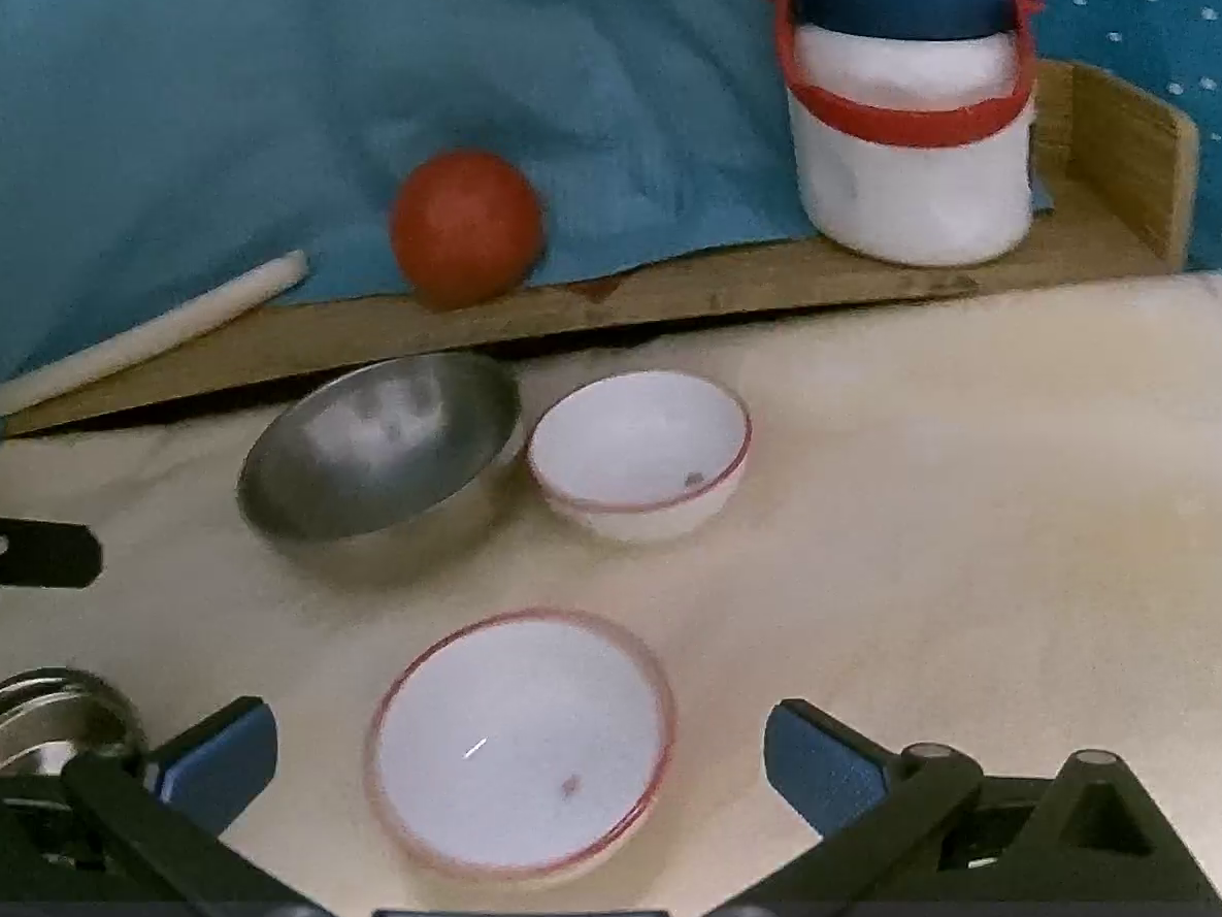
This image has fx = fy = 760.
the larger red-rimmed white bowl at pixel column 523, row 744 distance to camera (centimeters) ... 23.6
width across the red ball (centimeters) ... 7.0
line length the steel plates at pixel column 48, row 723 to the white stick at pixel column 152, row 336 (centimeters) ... 22.8
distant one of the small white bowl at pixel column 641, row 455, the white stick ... white stick
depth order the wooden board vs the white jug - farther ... wooden board
